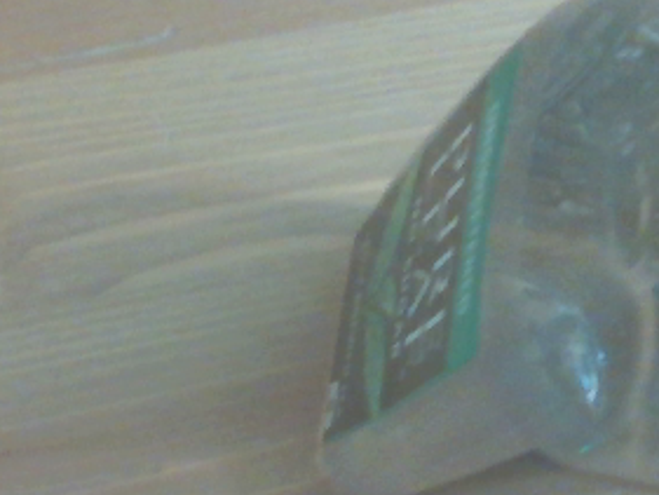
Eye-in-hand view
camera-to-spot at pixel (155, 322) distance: 27.6 cm
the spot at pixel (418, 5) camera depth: 30.5 cm
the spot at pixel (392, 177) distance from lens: 29.4 cm
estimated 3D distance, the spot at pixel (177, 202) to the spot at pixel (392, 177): 4.5 cm
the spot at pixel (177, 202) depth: 28.3 cm
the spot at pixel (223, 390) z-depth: 27.5 cm
